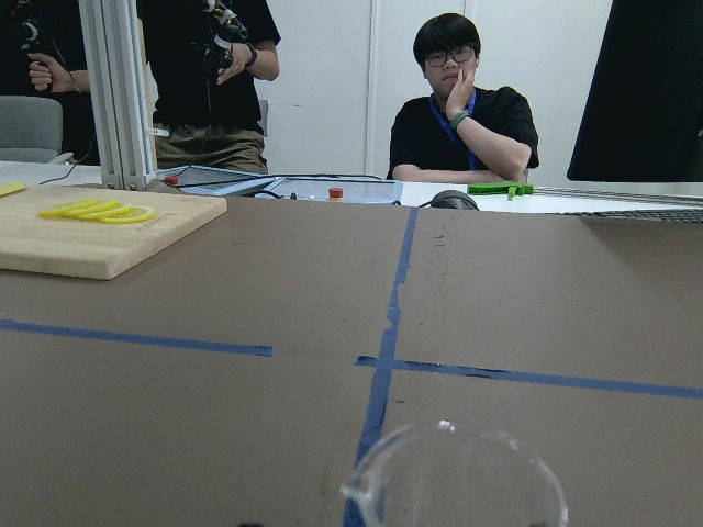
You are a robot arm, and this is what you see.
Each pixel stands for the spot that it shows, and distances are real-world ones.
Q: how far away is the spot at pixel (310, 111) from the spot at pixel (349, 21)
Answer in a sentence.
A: The distance separating the spot at pixel (349, 21) and the spot at pixel (310, 111) is roughly 0.450 metres.
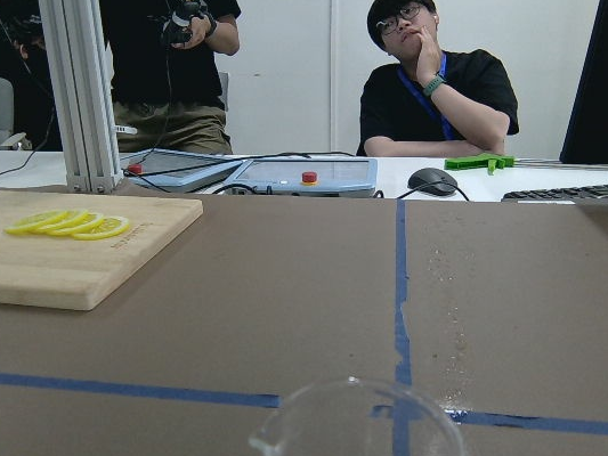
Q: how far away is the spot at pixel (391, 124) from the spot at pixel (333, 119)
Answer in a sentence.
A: The distance separating the spot at pixel (333, 119) and the spot at pixel (391, 124) is roughly 1.006 metres.
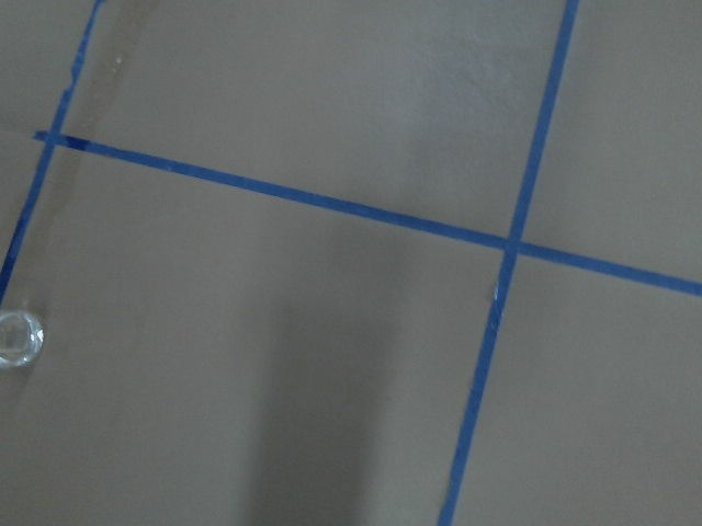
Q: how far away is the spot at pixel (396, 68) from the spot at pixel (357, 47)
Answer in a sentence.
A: The distance separating the spot at pixel (357, 47) and the spot at pixel (396, 68) is roughly 0.038 metres.
